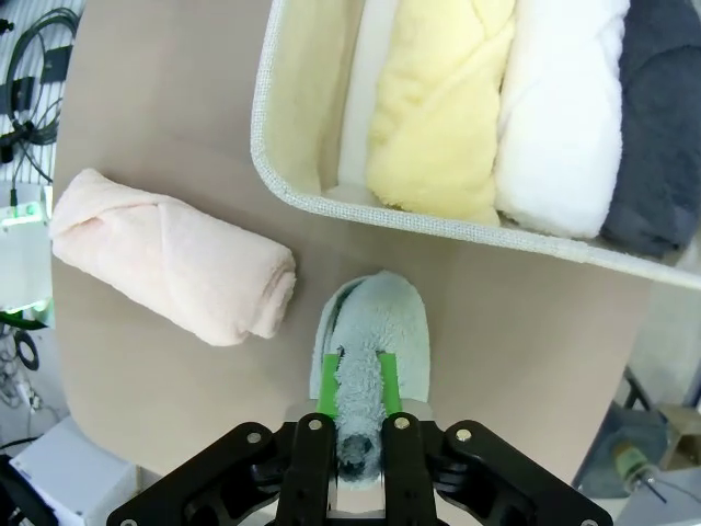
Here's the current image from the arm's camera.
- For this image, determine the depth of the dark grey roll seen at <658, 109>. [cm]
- About 18.3 centimeters.
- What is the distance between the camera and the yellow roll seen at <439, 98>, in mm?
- About 203 millimeters.
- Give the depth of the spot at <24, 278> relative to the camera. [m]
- About 0.446 meters.
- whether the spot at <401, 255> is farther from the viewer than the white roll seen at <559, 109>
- Yes.
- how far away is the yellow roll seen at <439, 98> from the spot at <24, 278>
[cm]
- About 59.6 centimeters.
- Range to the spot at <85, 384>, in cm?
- About 38.7 centimeters.
